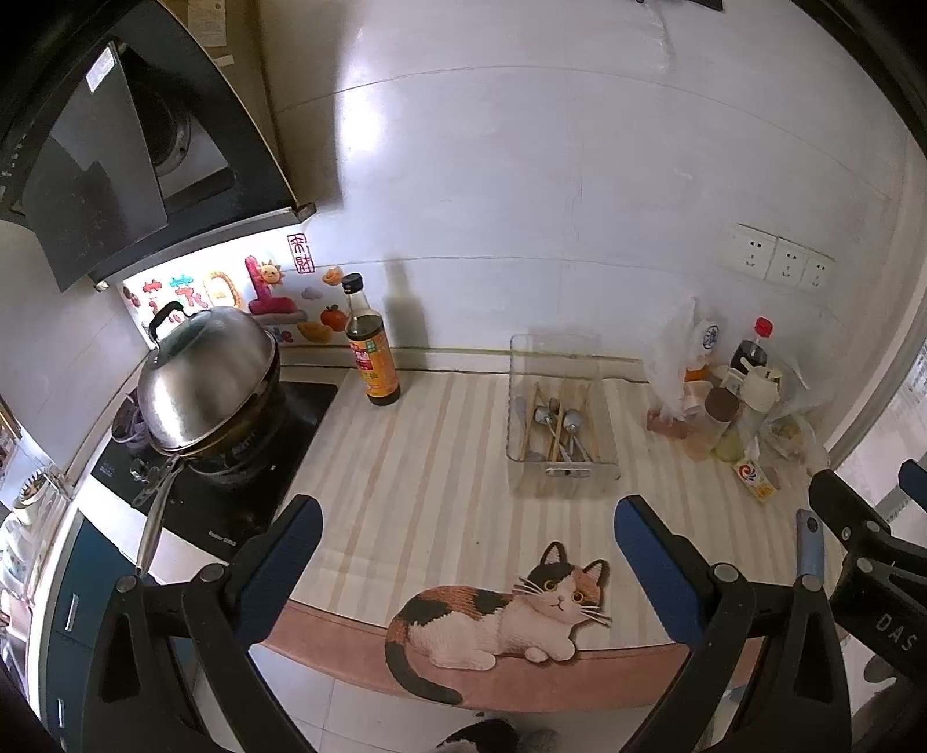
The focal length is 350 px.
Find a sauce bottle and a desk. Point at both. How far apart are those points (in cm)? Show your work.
Sauce bottle: at (371, 354), depth ~ 50.7 cm
Desk: at (417, 464), depth ~ 50.1 cm
Difference across the image ~ 17.5 cm
Depth difference = 50.7 - 50.1 = 0.6 cm
Straight-line distance = sqrt(difference across the image**2 + depth difference**2) = sqrt(17.5**2 + 0.6**2) = 17.5 cm
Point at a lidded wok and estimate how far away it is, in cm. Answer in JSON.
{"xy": [208, 388], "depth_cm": 38.3}
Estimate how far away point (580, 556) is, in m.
0.385
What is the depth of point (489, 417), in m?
0.554
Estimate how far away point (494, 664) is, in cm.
30.3
